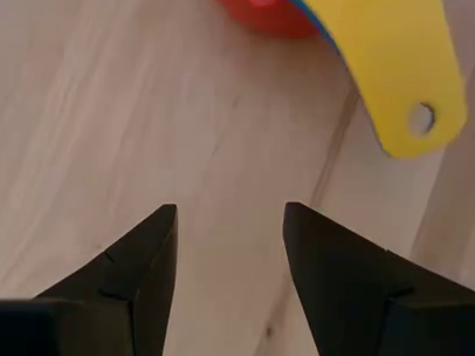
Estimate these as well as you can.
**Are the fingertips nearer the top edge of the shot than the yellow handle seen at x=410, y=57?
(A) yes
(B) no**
(B)

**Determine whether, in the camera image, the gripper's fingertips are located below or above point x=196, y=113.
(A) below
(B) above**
(A)

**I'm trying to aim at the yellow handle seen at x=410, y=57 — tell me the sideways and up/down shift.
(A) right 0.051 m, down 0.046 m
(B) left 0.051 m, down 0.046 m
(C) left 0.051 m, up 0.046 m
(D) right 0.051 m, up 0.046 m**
(D)

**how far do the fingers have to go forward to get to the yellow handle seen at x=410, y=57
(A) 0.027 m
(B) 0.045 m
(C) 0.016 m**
(C)

